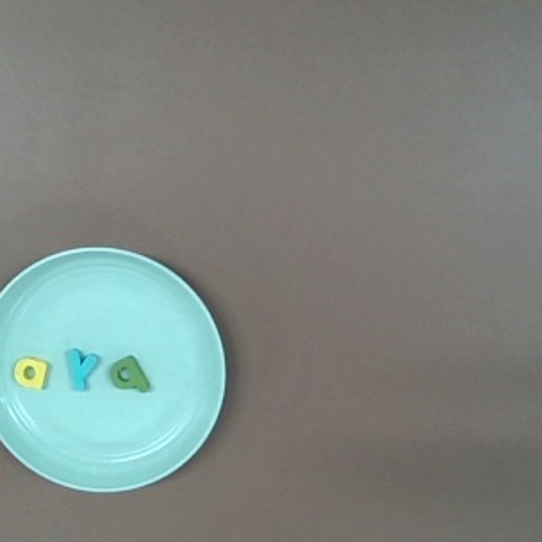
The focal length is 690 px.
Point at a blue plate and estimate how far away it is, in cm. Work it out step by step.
Pixel: (109, 423)
Opposite edges: (100, 248), (100, 491)
Apparent span = 491 - 248 = 243 px
Physical span ≈ 19.7 cm
Depth = focal length * physical span / apparent span = 690 * 19.7 / 243 = 55.9 cm
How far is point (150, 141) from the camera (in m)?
0.54
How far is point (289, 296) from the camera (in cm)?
55.2
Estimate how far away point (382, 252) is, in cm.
54.3
